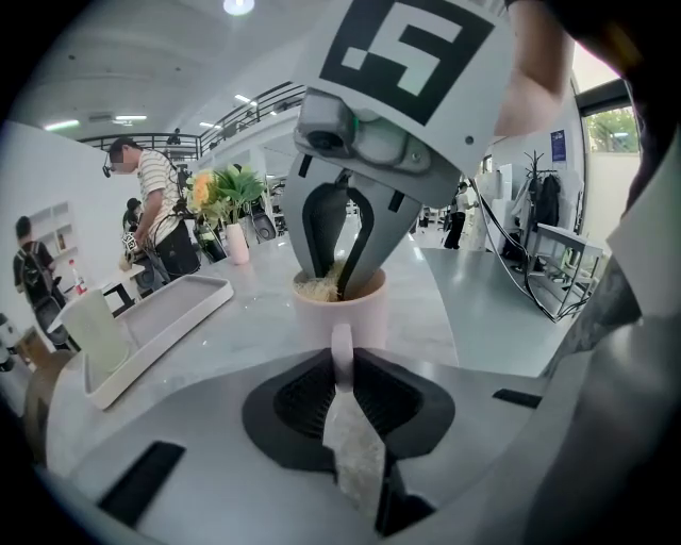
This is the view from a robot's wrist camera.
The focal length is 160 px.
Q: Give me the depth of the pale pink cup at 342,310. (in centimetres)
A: Roughly 9 cm from the viewpoint.
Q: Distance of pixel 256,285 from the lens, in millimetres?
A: 323 mm from the camera.
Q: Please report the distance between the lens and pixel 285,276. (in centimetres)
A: It's about 36 cm away.
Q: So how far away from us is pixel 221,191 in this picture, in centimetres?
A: 34 cm or so.
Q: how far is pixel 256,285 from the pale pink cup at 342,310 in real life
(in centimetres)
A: About 29 cm.
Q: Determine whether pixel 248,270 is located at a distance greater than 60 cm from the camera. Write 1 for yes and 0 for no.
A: 0
